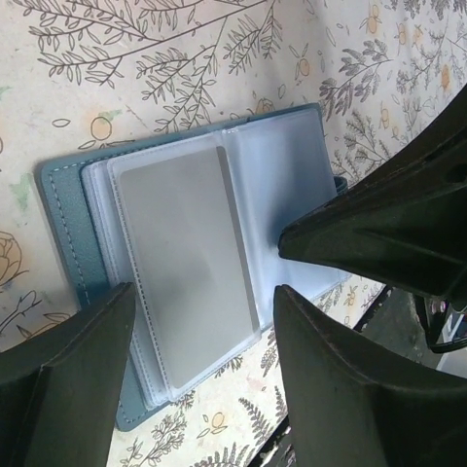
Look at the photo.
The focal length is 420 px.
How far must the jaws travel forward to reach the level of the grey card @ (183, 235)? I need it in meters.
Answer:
0.02 meters.
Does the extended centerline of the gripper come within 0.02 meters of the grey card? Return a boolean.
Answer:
True
